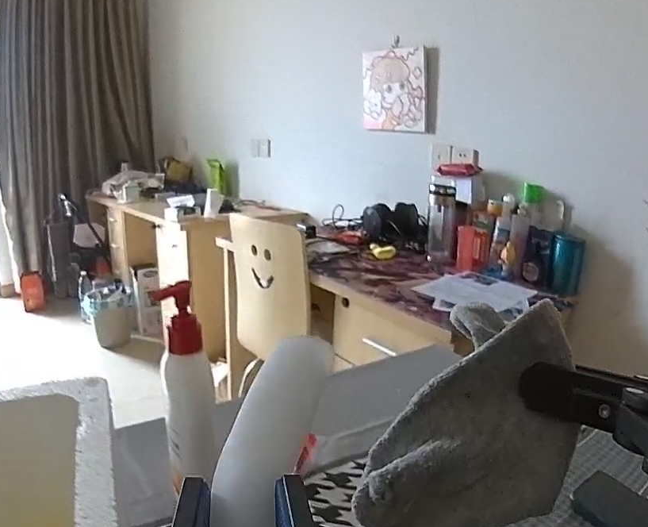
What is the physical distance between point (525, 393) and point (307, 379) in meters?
0.093

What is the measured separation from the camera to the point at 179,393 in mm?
338

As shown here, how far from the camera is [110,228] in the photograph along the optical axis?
281.4cm

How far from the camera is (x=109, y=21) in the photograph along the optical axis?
126.75 inches

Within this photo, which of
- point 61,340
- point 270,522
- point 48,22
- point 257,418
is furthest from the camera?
point 48,22

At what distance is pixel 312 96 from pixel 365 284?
47.17 inches

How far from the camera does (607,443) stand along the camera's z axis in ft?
1.678

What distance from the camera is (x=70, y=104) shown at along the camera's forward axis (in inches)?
125.22

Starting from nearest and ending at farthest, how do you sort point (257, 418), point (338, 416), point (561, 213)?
point (257, 418), point (338, 416), point (561, 213)

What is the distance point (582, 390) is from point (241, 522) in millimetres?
133

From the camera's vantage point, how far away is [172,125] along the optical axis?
10.649ft

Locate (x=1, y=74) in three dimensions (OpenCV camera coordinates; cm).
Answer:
(-220.9, -152.1, 280.8)

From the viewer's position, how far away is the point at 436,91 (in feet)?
4.923

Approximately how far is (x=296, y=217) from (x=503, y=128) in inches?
40.17

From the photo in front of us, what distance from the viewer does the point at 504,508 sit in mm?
166

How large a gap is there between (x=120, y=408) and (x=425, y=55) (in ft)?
5.921

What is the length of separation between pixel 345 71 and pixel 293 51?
384 mm

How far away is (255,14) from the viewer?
2.234m

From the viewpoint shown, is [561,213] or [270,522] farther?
[561,213]

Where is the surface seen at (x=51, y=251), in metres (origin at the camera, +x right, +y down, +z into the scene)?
(-1.781, -0.145, 2.888)

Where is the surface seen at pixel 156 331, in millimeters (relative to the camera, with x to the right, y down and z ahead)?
(-892, 351, 2490)

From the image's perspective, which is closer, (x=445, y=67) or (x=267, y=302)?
(x=267, y=302)

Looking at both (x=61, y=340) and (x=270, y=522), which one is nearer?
(x=270, y=522)
